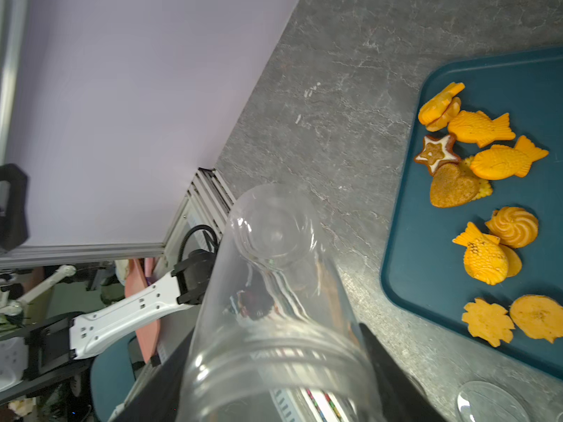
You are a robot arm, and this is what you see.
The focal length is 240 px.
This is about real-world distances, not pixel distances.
measured distance the point at x=130, y=140 to the point at x=487, y=20:
621 millimetres.
the point at x=493, y=31 distance to camera:
288 millimetres.
lens-to-point at x=261, y=42 distance:
514 millimetres.
estimated depth of the point at x=130, y=140:
501 millimetres.
the point at x=158, y=184 camera distance:
611 millimetres.
the point at x=487, y=20 depth:
291 millimetres.
3D dist the point at x=448, y=307 to the point at x=261, y=42:
564 millimetres.
